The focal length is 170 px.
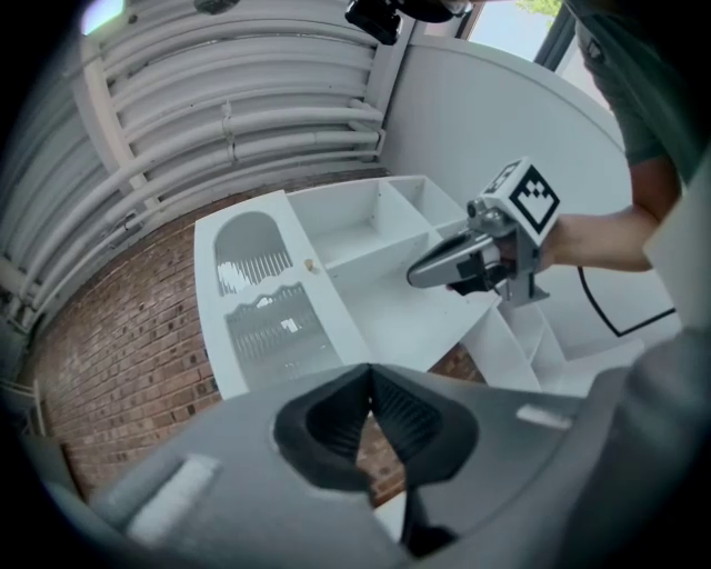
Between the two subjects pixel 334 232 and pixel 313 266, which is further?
pixel 334 232

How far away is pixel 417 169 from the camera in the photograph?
1139 millimetres

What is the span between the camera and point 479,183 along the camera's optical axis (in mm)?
813

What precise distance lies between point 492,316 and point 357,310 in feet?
1.700

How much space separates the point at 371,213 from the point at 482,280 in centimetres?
73.1

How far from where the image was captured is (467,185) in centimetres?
88.3

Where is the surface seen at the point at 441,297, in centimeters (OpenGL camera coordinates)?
(35.6, -6.1, -67.6)

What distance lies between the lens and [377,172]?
52.74 inches

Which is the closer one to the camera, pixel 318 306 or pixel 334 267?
pixel 318 306

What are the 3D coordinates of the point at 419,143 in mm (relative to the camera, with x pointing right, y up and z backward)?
(461, 1060, -1016)

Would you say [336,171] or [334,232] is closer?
[334,232]

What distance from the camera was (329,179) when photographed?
115.3cm

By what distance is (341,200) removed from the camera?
0.671 meters

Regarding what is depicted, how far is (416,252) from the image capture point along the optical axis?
68.3 cm

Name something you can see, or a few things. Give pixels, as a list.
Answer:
- door (267,300)

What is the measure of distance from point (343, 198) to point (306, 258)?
0.415 metres

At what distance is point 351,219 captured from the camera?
79.2 cm

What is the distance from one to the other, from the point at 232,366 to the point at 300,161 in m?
1.269
